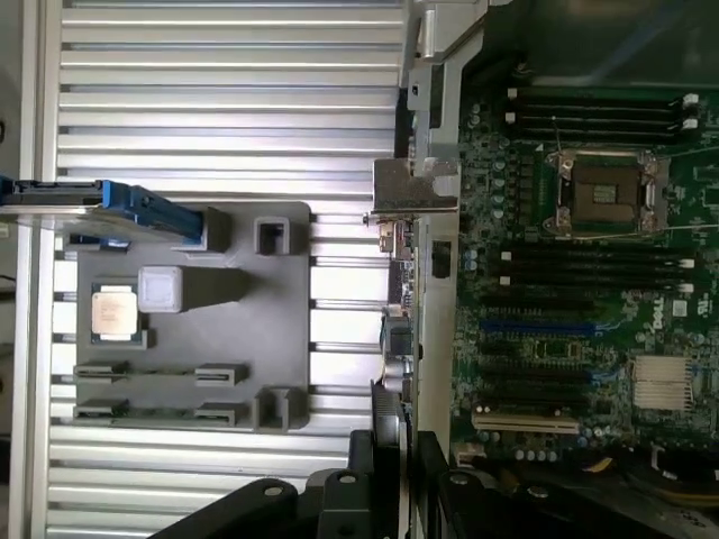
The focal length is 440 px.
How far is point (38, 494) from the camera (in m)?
0.419
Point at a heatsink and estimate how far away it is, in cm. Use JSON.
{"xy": [663, 376], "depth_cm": 36.7}
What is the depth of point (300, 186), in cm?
41.0
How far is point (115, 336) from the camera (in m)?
0.395
